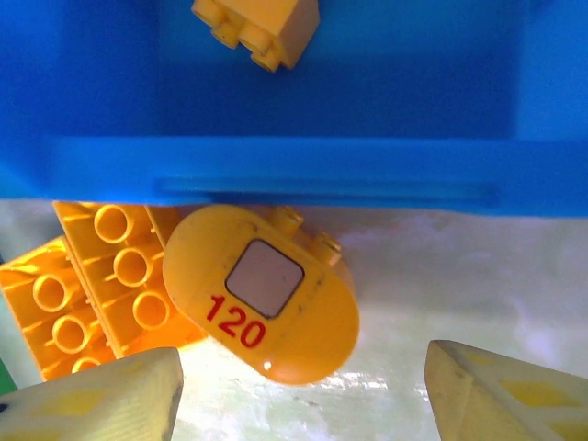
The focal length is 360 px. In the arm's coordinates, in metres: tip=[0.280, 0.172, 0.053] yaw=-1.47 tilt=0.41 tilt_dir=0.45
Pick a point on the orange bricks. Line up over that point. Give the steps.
Orange bricks: pixel (102, 286)
Where the gripper would land: (308, 344)
Error right in the image ≈ -0.073 m
Error up in the image ≈ 0.014 m
Image right, in the arm's axes = (cos(yaw), sin(yaw)) = (cos(-1.47), sin(-1.47)) = (0.101, -0.995)
Image up, in the arm's axes = (-sin(yaw), cos(yaw)) = (0.995, 0.101)
Move = error right × image right + error up × image up = -0.073 × (0.101, -0.995) + 0.014 × (0.995, 0.101) = (0.007, 0.074) m
New position = tip + move = (0.280, 0.172) + (0.007, 0.074) = (0.287, 0.246) m
Length of the move = √(0.007² + 0.074²) = 0.074 m
Lined up already (within 0.02 m)? 0.074 ≥ 0.02, so no
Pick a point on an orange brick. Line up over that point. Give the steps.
Orange brick: pixel (258, 22)
Where the gripper would land: (308, 344)
Error right in the image ≈ -0.012 m
Error up in the image ≈ 0.091 m
Image right, in the arm's axes = (cos(yaw), sin(yaw)) = (cos(-1.47), sin(-1.47)) = (0.101, -0.995)
Image up, in the arm's axes = (-sin(yaw), cos(yaw)) = (0.995, 0.101)
Move = error right × image right + error up × image up = -0.012 × (0.101, -0.995) + 0.091 × (0.995, 0.101) = (0.089, 0.021) m
New position = tip + move = (0.280, 0.172) + (0.089, 0.021) = (0.369, 0.193) m
Length of the move = √(0.089² + 0.021²) = 0.091 m
Lined up already (within 0.02 m)? 0.091 ≥ 0.02, so no
